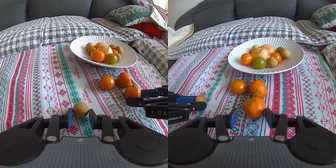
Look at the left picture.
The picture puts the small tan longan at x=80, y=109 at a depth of 5.7 in.
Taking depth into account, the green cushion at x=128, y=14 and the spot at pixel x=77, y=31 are 14.7 in apart.
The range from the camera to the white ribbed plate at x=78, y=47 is 11.4 in.
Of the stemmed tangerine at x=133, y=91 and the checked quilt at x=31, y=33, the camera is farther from the checked quilt.
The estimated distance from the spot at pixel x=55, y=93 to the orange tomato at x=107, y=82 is 4.5 in.
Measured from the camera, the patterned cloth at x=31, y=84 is 8.1 in away.
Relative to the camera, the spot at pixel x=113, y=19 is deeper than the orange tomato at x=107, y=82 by 16.0 in.
